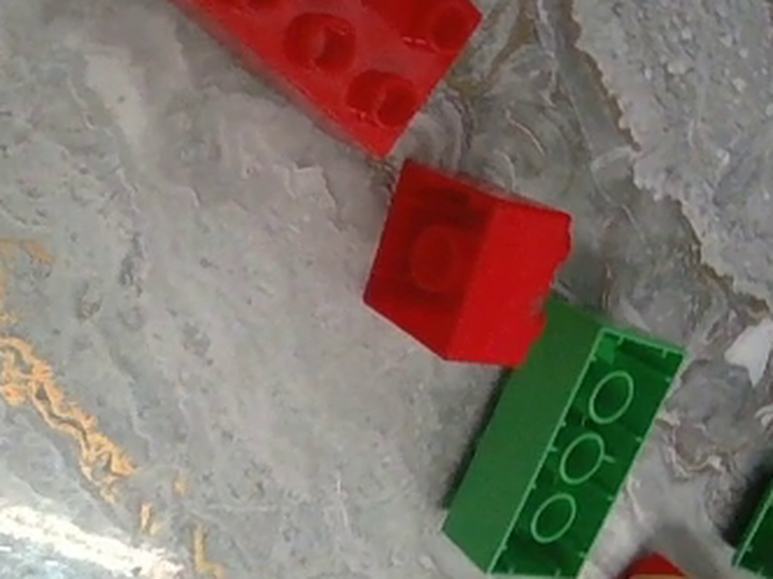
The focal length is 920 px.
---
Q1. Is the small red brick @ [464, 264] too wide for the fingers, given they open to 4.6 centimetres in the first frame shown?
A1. no

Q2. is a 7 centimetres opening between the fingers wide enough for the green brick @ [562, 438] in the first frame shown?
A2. yes

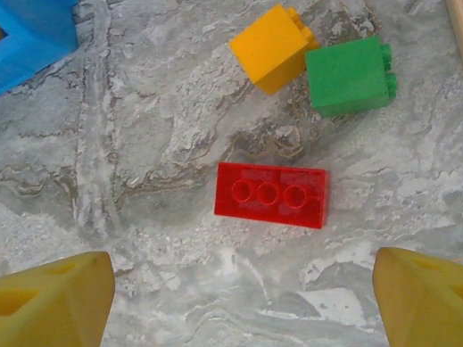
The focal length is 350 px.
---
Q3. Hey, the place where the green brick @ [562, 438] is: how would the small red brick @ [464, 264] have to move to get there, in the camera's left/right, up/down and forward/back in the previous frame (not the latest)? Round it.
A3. 3 centimetres to the right, 4 centimetres down, 4 centimetres forward

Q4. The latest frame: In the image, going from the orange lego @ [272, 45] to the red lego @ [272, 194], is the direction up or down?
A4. down

